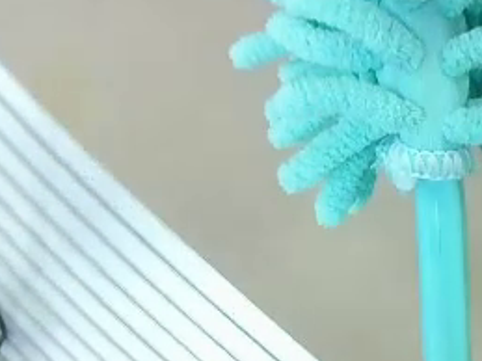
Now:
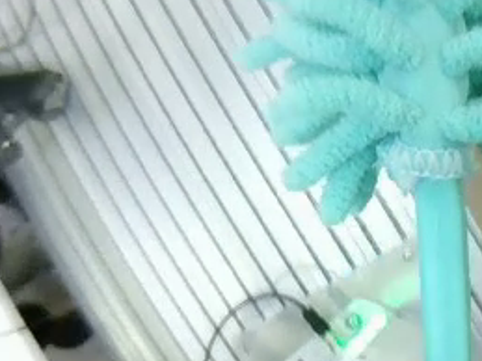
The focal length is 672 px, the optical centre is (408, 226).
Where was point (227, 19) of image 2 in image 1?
[119, 227]
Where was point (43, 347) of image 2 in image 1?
out of view
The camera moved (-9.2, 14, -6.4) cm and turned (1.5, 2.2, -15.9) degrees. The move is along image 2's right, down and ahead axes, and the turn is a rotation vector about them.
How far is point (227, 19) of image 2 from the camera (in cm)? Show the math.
In image 1: (119, 227)
Lens distortion: too large to triangulate
Depth by eye ≈ 60.3 cm
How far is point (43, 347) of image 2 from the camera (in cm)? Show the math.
In image 1: out of view, so can't triangulate
Depth by eye ≈ 69.5 cm
